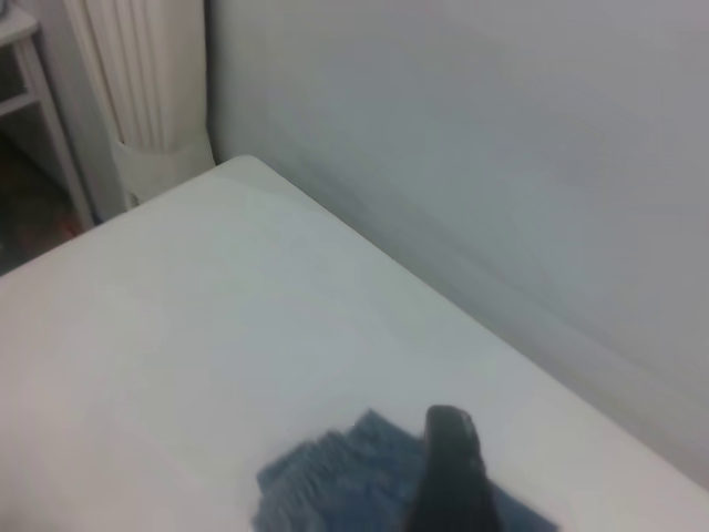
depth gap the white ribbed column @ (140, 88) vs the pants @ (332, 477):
24.8 cm
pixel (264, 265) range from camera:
90.7 cm
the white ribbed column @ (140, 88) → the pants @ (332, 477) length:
61.7 cm
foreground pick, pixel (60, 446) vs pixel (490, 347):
pixel (60, 446)
